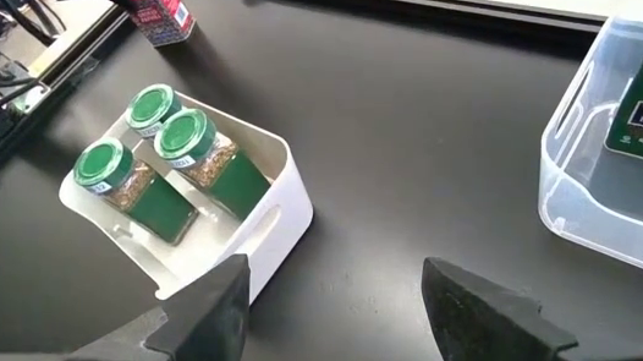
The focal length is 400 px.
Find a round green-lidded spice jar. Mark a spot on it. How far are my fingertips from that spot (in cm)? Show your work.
Where the fingertips would meet: at (338, 270), depth ≈ 10.9 cm
Round green-lidded spice jar: at (155, 103), depth ≈ 30.5 cm
Forward = object depth - fingertip depth = 30.5 - 10.9 = 19.6 cm
Right of the fingertips ≈ -12.2 cm
Down from the fingertips ≈ -9.5 cm
Straight-line distance = sqrt(forward^2 + right^2 + down^2) = sqrt(19.6^2 + (-12.2)^2 + (-9.5)^2) = 25.0 cm
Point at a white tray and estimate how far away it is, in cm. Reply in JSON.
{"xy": [264, 238], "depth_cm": 28.3}
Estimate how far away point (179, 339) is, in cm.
6.2
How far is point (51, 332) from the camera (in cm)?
37.6
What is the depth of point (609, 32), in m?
0.243
